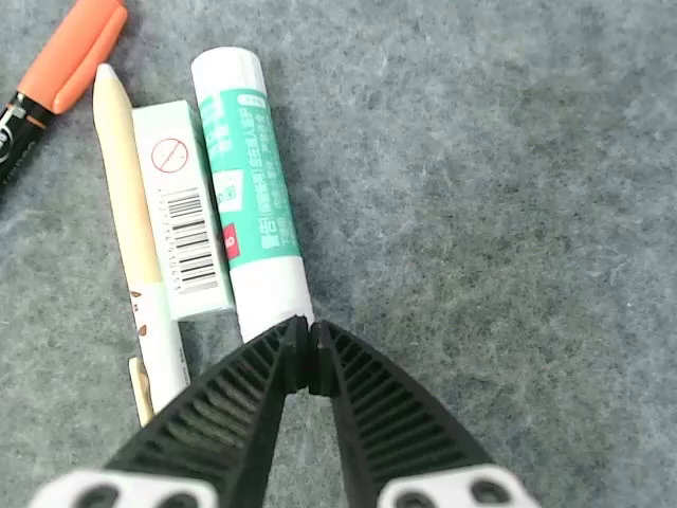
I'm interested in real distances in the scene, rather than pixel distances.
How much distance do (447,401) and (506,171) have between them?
0.231ft

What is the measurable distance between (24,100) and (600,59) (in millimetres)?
175

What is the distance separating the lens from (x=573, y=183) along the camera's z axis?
145mm

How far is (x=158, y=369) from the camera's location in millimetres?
129

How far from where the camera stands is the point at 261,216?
12.5 centimetres

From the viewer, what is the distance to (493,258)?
141mm

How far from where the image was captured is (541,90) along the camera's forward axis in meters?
0.150

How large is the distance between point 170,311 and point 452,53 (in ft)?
0.376

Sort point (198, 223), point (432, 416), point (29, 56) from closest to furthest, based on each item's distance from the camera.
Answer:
point (432, 416) → point (198, 223) → point (29, 56)

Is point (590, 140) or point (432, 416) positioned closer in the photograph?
point (432, 416)

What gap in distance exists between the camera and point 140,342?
13.8 centimetres

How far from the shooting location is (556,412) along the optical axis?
135mm

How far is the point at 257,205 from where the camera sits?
0.412 ft

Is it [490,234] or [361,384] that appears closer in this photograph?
[361,384]

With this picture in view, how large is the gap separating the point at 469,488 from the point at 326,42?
13.2cm

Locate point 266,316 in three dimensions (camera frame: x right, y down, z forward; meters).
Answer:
(-0.022, 0.016, 0.123)

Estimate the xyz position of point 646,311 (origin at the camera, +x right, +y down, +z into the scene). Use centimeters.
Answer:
(8.7, 1.7, 14.0)

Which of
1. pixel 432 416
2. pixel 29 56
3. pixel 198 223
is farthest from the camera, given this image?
pixel 29 56

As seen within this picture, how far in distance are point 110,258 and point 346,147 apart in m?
0.078

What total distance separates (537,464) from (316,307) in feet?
0.248

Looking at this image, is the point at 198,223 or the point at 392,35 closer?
the point at 198,223

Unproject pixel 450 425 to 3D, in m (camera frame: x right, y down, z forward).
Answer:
(0.019, 0.032, 0.089)

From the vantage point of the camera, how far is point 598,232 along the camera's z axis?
5.63 inches
